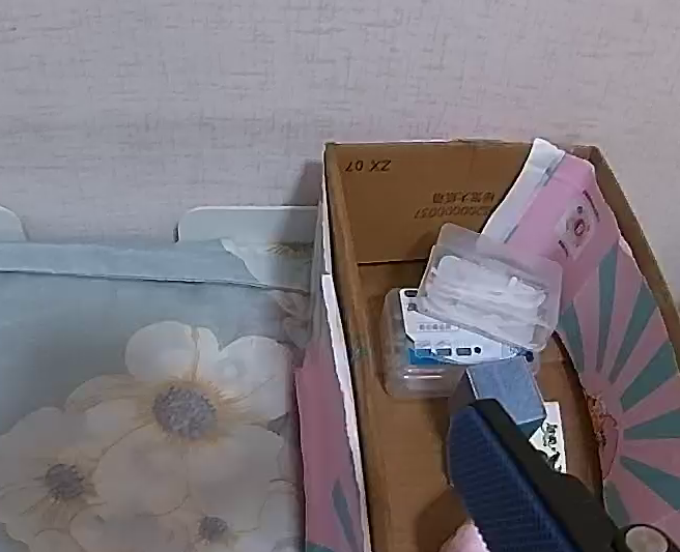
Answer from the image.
Query: distance from camera to the pale blue floral cloth near 20,432?
Result: 0.314 meters
Query: Does the camera see pixel 143,29 at a greater distance than pixel 539,315? Yes or no?
Result: no
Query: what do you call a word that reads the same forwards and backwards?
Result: it's called a palindrome, like 'level'.
Query: What distance separates the pale blue floral cloth near 20,432 from pixel 282,152?
Result: 0.216 meters
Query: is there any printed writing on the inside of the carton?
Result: yes, there is
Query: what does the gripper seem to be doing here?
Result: it seems to be picking up or putting down a small item in an open cardboard box.
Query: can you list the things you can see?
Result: there's an open cardboard box with clear plastic cases, a pink packet and a small greyish-blue block in it, plus a floral cloth, a pale wall and part of a dark gripper.
